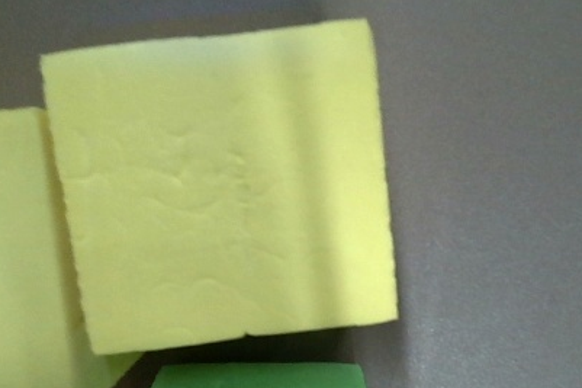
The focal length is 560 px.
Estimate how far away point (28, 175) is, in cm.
10.9
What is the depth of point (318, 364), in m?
0.170
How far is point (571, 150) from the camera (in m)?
0.164
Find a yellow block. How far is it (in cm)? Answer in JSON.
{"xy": [221, 159], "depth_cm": 10.8}
